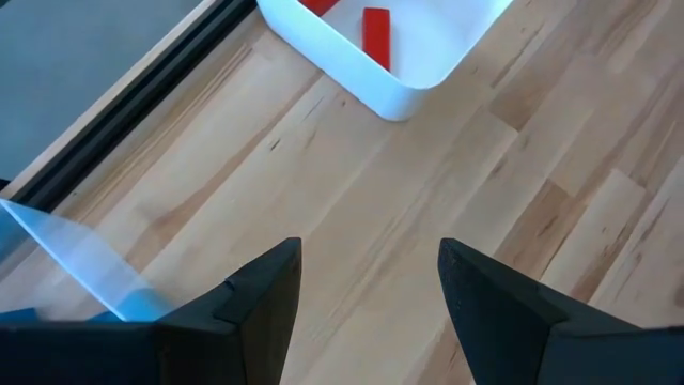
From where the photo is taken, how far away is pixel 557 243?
0.304 m

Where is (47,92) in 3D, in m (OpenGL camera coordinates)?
(-1.053, 0.366, -1.216)

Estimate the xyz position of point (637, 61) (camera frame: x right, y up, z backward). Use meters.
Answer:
(0.291, 0.133, -0.340)

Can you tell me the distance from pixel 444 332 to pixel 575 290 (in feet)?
0.399

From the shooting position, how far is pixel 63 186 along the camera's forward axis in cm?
28.9

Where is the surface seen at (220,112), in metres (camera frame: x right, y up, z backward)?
(-0.113, 0.075, -0.314)

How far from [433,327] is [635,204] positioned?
0.218 meters

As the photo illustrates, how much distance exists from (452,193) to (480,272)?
0.237 metres

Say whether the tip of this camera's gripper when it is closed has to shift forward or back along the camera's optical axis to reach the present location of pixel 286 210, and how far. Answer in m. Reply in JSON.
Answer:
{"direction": "forward", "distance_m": 0.191}

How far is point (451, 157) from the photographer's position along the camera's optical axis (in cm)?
31.5

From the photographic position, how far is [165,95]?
31.3 cm

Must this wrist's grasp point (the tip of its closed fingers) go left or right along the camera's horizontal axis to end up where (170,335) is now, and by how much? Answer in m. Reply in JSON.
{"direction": "left", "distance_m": 0.029}

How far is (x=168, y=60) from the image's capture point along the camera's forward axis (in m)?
0.304

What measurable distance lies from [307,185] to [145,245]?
14.5 centimetres

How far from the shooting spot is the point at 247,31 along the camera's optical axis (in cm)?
33.1

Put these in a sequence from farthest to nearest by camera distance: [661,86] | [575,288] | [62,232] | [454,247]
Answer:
1. [661,86]
2. [575,288]
3. [62,232]
4. [454,247]

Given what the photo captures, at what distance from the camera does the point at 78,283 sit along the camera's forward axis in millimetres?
283

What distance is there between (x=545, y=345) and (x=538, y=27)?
0.379 m

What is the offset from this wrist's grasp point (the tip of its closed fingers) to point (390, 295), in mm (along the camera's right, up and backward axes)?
(29, -65, -181)

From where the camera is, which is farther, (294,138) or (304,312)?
(294,138)

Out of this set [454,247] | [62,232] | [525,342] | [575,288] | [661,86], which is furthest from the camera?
[661,86]

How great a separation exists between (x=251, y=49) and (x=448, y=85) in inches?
7.47

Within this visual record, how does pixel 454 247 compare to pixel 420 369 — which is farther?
pixel 420 369

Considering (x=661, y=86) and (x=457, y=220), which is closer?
(x=457, y=220)

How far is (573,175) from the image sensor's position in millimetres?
316

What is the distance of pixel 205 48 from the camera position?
1.046 ft

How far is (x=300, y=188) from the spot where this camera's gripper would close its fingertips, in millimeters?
202
